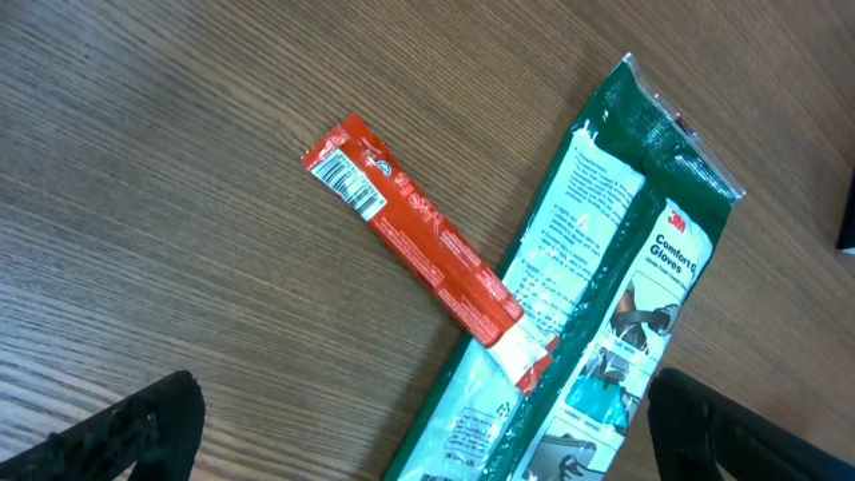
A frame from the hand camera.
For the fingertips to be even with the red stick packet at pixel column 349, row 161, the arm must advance 11.8 centimetres.
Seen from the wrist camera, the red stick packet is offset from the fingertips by 3.5 centimetres left.
